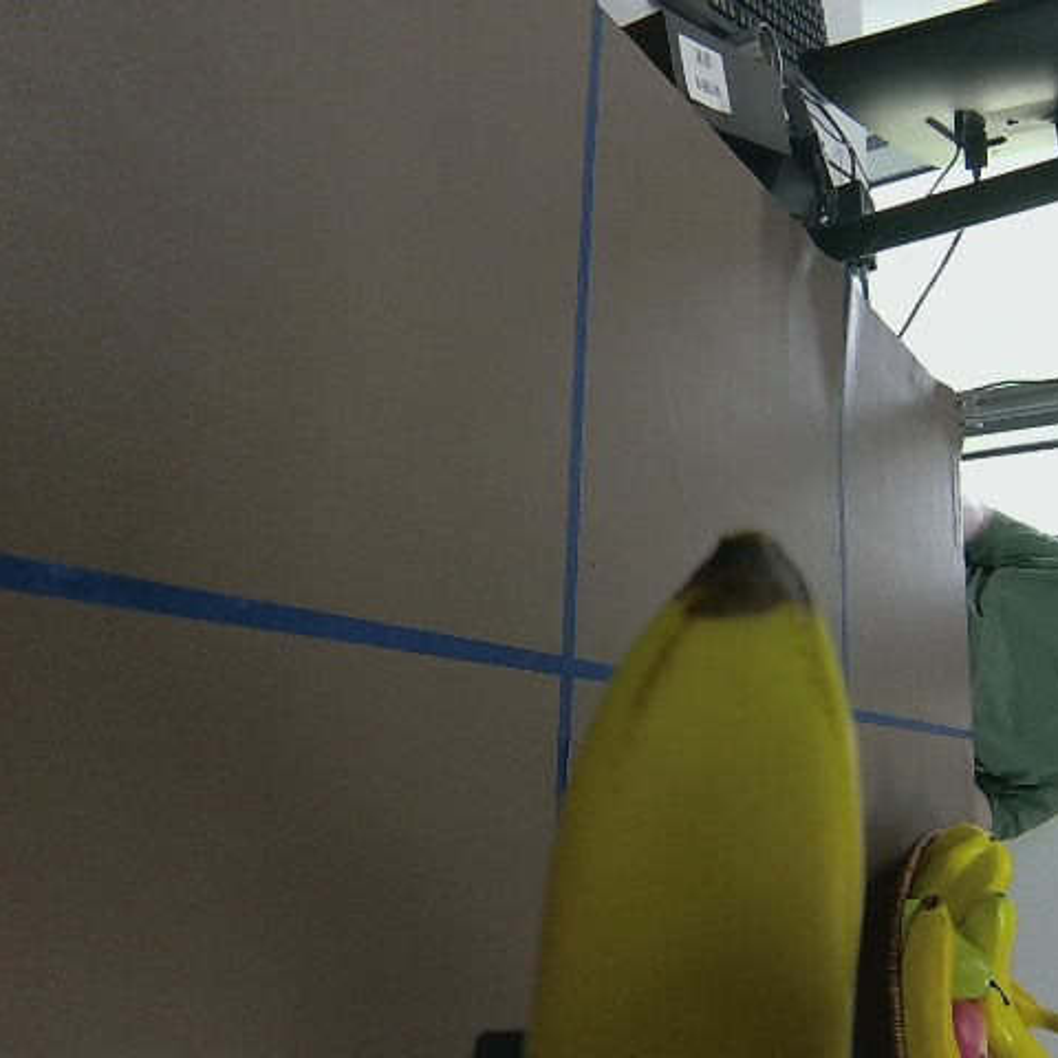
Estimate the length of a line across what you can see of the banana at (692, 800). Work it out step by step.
Actual size ≈ 3.3 cm
Edge pixels: (568, 789), (860, 815)
Apparent size = √((860 − 568)² + (815 − 789)²) = 293 px
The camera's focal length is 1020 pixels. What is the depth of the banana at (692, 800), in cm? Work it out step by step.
Distance = focal length × actual size / apparent size = 1020 × 3.3 / 293 = 11.5 cm
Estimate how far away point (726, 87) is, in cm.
86.1
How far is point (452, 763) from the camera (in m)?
0.449
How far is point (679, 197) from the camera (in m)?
0.682
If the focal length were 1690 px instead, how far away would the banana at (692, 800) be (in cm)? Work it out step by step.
Distance = focal length × actual size / apparent size = 1690 × 3.3 / 293 = 19.0 cm
